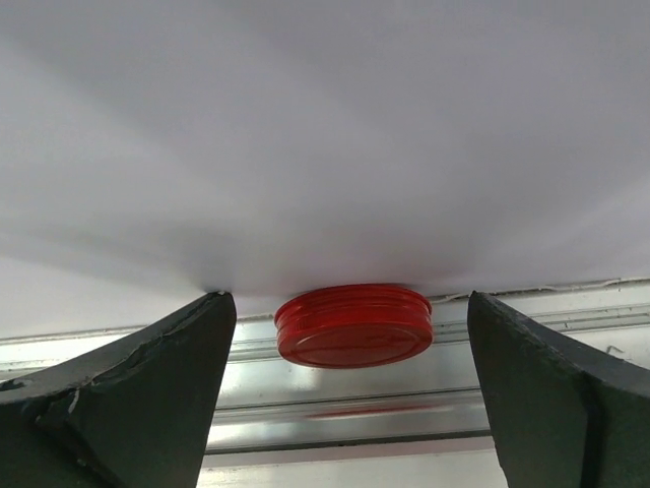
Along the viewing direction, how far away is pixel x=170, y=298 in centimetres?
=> About 15.3cm
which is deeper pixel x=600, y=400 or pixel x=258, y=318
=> Pixel x=258, y=318
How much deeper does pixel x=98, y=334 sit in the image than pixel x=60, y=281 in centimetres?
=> About 6.5cm
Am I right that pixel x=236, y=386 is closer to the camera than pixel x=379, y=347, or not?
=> No
